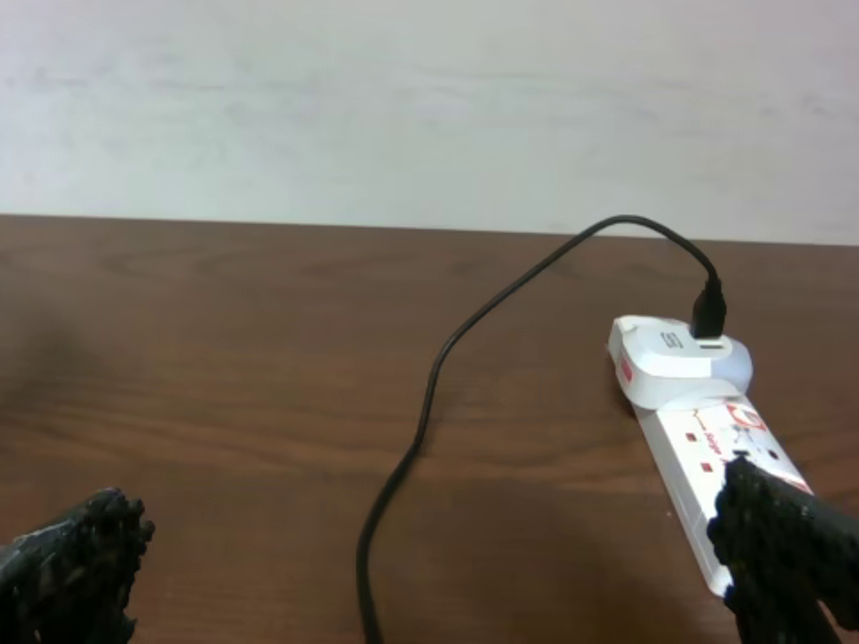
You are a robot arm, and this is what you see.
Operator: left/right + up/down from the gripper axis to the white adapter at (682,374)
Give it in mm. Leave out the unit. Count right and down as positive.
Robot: (151, 90)
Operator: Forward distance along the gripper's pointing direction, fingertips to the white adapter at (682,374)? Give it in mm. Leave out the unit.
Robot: 209
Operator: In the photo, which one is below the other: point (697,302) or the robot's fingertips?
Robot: the robot's fingertips
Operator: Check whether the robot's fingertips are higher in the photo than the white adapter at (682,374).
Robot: no
